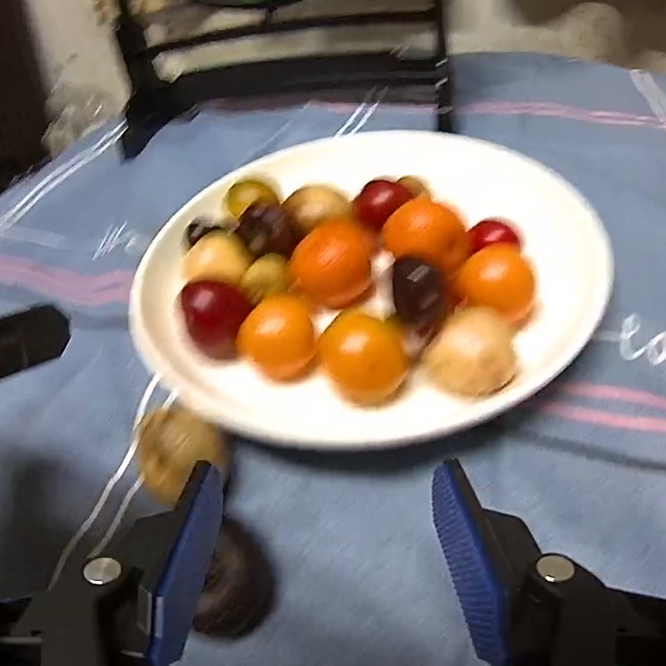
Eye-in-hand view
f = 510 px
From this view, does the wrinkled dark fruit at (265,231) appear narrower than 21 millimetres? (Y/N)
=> N.
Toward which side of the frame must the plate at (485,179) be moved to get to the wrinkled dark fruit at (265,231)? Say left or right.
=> left
